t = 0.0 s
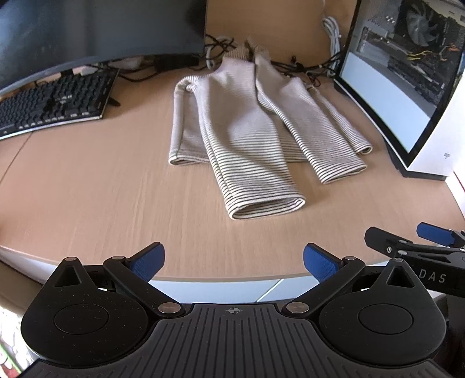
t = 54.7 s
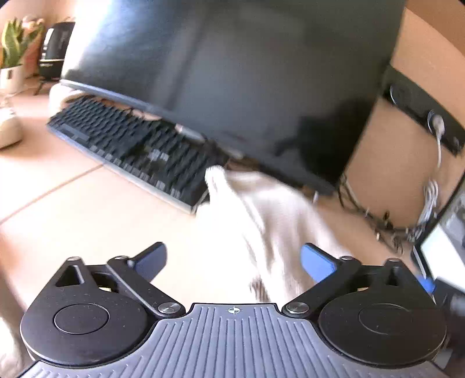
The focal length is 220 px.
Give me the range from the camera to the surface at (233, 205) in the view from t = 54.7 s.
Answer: around 0.254 m
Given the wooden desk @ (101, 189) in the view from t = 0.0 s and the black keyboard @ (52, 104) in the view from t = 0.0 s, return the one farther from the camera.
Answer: the black keyboard
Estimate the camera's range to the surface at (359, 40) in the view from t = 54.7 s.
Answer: around 0.229 m
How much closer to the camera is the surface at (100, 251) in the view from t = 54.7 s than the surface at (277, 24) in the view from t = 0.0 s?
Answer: 0.211 m
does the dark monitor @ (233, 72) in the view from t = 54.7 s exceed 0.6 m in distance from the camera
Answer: nope
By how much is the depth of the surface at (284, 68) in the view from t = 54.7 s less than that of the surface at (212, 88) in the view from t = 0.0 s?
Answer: 0.052 m
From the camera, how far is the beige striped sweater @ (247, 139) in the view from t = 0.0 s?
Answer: around 0.277 m
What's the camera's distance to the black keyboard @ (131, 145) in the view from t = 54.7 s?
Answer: around 0.372 m
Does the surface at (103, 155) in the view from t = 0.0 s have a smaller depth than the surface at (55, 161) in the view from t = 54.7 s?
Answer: yep
